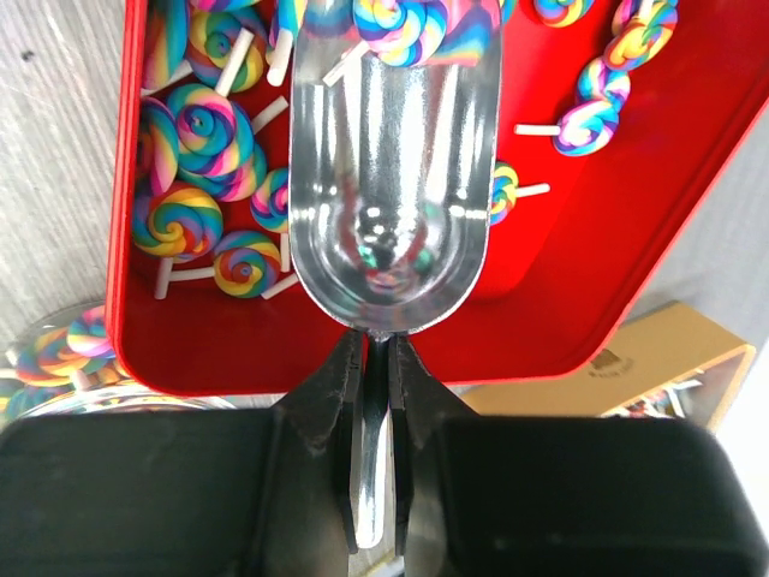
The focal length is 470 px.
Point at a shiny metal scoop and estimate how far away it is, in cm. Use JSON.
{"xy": [393, 144], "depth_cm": 13.9}
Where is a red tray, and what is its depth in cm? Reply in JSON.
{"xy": [574, 251], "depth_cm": 22.2}
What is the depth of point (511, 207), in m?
0.205
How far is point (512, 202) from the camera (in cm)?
20.3
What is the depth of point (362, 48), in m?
0.132
